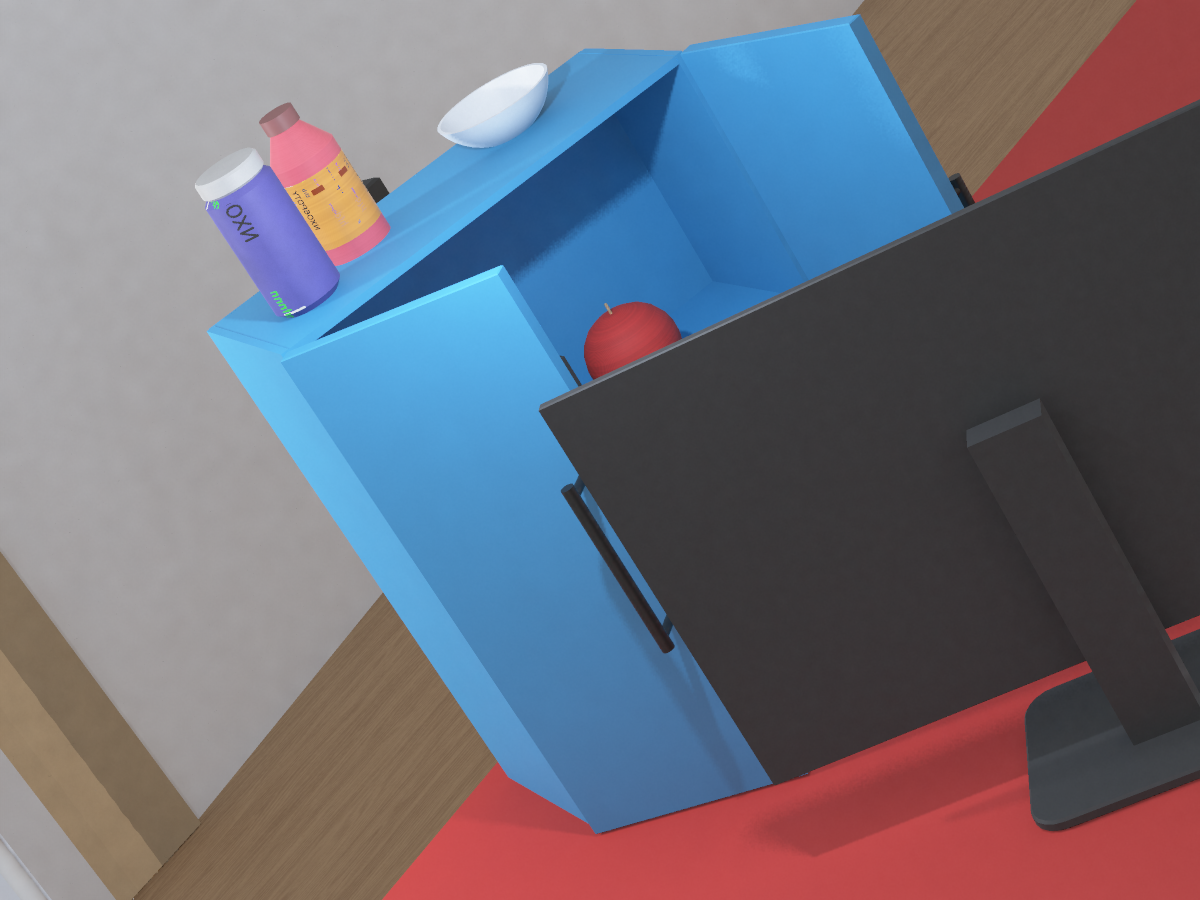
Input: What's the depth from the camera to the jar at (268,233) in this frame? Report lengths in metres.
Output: 2.12 m.
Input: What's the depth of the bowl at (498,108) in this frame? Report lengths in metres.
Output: 2.31 m.
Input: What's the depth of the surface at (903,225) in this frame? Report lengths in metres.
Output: 2.17 m.
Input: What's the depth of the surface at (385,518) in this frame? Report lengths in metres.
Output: 2.15 m.
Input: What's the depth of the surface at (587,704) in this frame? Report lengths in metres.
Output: 2.20 m.
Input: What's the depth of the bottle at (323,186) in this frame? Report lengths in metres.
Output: 2.18 m.
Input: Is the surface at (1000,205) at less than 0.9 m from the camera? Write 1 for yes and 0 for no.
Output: 0
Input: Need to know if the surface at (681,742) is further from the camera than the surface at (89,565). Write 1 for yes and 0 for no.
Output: 0
